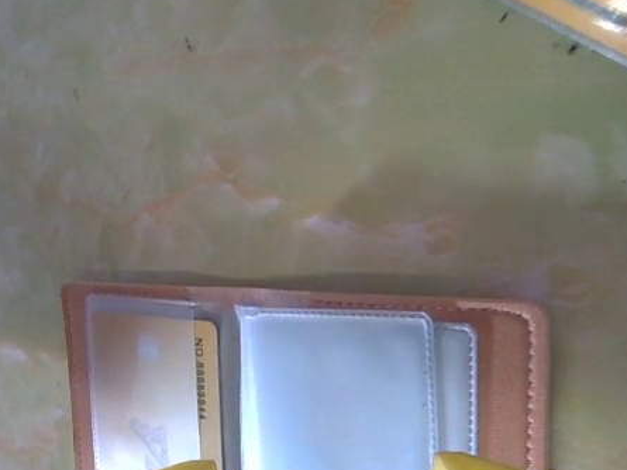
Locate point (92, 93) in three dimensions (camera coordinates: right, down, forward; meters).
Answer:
(-0.076, -0.048, 0.191)

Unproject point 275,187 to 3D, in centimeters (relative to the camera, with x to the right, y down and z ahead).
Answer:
(-1.1, -1.3, 15.6)

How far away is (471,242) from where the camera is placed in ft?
0.428

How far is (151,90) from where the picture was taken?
0.178 m

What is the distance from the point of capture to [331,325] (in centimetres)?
13.8

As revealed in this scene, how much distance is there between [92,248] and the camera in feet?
0.637

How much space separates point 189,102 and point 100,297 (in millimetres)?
73

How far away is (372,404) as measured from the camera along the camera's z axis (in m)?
0.134

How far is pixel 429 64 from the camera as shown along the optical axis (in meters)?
0.134

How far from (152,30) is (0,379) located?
6.16 inches

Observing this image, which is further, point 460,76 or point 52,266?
point 52,266

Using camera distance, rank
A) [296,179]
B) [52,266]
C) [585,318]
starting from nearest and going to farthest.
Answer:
[585,318] < [296,179] < [52,266]

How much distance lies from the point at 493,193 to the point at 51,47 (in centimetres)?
16.5

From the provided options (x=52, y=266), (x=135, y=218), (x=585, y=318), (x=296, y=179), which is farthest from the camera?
(x=52, y=266)

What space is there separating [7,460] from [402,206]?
203mm

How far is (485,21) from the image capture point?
0.418 ft

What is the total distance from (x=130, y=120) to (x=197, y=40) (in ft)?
0.119

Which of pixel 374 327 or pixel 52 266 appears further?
pixel 52 266

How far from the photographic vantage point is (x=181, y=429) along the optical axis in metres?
0.166

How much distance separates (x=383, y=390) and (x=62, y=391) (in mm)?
137

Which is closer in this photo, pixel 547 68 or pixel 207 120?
pixel 547 68

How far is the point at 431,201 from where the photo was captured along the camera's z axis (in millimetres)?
135

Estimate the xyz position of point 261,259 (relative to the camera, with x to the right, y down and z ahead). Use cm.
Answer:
(-1.5, 0.7, 15.9)
